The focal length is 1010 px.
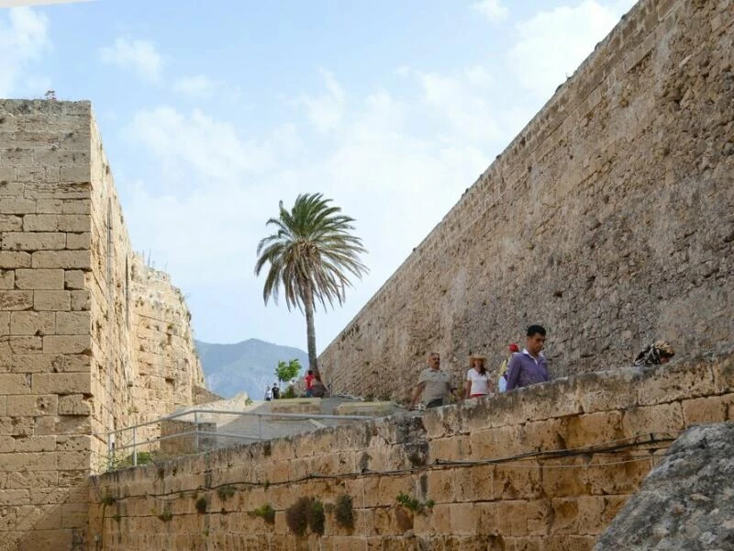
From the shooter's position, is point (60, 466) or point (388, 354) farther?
point (388, 354)

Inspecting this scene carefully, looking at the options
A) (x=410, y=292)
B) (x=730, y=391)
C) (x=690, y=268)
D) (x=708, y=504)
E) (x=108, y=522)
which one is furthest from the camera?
(x=410, y=292)

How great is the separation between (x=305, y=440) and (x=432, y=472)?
1.67 meters

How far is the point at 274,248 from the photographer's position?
28.7 metres

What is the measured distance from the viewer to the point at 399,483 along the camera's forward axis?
242 inches

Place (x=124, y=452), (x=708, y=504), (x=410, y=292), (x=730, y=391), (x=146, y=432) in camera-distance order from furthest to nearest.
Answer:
(x=410, y=292), (x=146, y=432), (x=124, y=452), (x=730, y=391), (x=708, y=504)

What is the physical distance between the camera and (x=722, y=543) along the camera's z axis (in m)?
2.95

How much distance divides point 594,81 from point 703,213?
2845mm

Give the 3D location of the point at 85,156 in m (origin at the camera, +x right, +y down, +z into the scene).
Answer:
(-3.33, -1.41, 11.98)

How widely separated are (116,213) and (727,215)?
364 inches

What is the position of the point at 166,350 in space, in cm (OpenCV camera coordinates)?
(-361, 135, 1819)

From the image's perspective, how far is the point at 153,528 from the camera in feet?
32.4

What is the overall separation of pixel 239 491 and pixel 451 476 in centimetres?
304

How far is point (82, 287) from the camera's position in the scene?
37.8 feet

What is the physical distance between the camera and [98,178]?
41.3 feet

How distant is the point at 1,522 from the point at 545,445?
8053mm

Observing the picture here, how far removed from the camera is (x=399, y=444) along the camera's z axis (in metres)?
6.13

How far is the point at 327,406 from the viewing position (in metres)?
19.0

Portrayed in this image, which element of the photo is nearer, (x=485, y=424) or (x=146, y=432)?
(x=485, y=424)

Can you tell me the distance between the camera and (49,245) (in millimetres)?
11625

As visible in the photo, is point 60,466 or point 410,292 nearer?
point 60,466

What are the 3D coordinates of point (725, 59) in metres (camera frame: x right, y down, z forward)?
(2.85, -1.72, 8.03)

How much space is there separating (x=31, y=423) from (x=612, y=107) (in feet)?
23.3
